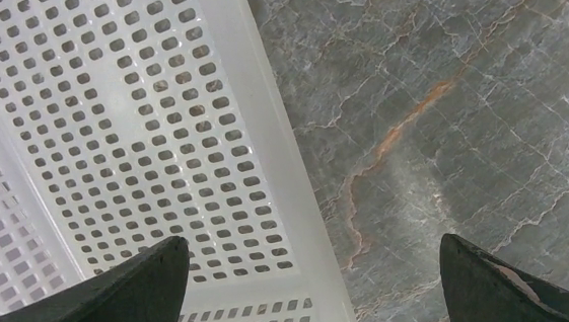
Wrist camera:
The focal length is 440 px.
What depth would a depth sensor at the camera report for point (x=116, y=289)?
9.7 centimetres from the camera.

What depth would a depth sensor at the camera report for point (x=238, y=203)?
26.8 centimetres from the camera.

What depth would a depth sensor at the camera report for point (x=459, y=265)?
12.2 centimetres from the camera.

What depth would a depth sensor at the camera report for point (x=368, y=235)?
25.0 centimetres from the camera.

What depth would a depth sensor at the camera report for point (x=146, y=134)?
27.0 centimetres from the camera.

